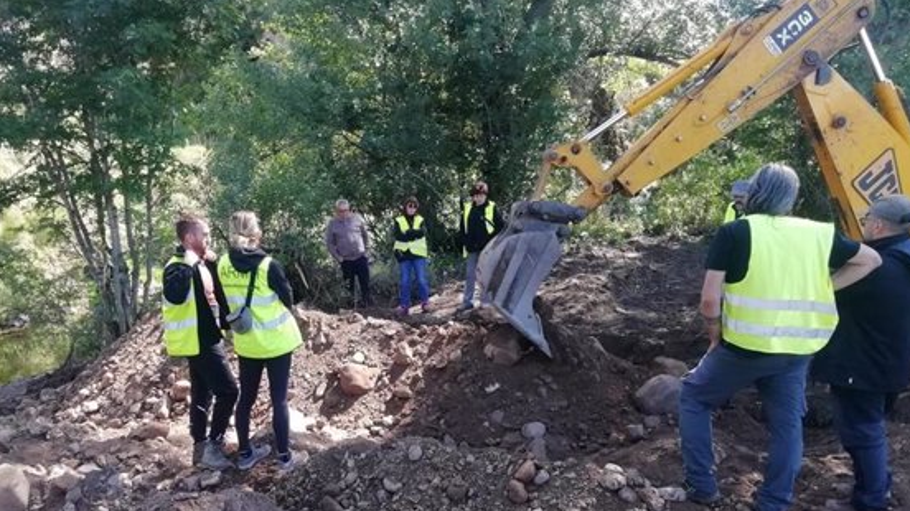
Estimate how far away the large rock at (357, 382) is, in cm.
692.6
